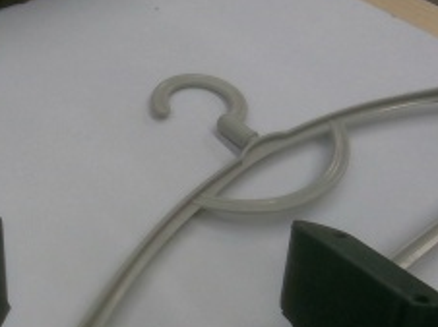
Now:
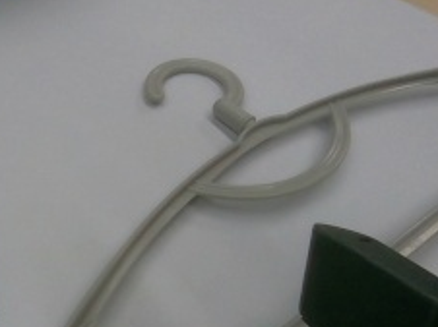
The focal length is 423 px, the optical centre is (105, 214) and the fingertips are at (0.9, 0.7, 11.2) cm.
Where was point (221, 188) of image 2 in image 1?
[224, 202]
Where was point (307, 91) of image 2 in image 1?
[308, 108]
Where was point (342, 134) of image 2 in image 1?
[341, 150]
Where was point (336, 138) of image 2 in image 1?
[336, 154]
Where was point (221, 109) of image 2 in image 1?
[225, 124]
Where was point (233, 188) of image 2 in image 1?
[236, 202]
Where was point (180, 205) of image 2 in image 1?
[185, 217]
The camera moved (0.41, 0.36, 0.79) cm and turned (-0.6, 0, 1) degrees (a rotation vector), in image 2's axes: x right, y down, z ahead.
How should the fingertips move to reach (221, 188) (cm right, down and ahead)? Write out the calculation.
Same point in image 1: (224, 202)
Lens distortion: small
Without the rotation = (224, 202) rotated by (0.6, 0, -1) degrees = (224, 195)
Disparity in y = 195 - 188 = 7 px, too small to triangulate
Depth by eye: about 22.6 cm
Right of the camera = (x - centre x) * depth / focal length = (221 - 105) * 22.6 / 423 = 6.2 cm
Down from the camera = (y - centre y) * depth / focal length = (188 - 214) * 22.6 / 423 = -1.4 cm
From the fingertips = (right, down, depth) - fingertips = (6.2, -1.4, 22.6) - (0.9, 0.7, 11.2) = (5.3, -2.1, 11.4) cm
Between the fingers? no
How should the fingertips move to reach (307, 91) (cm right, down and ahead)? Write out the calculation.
Same point in image 1: (308, 108)
Lens distortion: small
Without the rotation = (308, 108) rotated by (0.6, 0, -1) degrees = (307, 100)
Disparity in y = 100 - 91 = 9 px, too small to triangulate
Depth by eye: about 28.4 cm
Right of the camera = (x - centre x) * depth / focal length = (307 - 105) * 28.4 / 423 = 13.6 cm
Down from the camera = (y - centre y) * depth / focal length = (91 - 214) * 28.4 / 423 = -8.3 cm
From the fingertips = (right, down, depth) - fingertips = (13.6, -8.3, 28.4) - (0.9, 0.7, 11.2) = (12.7, -9.0, 17.2) cm
Between the fingers? no
